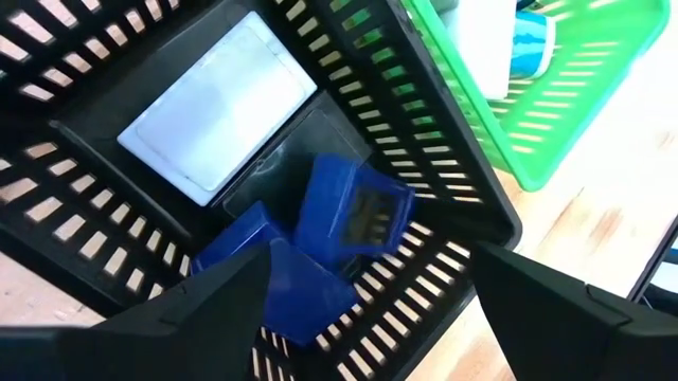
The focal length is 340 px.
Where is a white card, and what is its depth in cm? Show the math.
Location: (217, 106)
Opposite edges: (159, 173), (288, 51)
Apparent span = √((288 - 159)² + (173 - 51)²) = 178 px
Physical span ≈ 6.1 cm
Distance = focal length × physical span / apparent span = 340 × 6.1 / 178 = 11.7 cm
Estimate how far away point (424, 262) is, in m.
0.147
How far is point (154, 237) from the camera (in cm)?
11.8
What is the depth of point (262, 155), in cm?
13.1
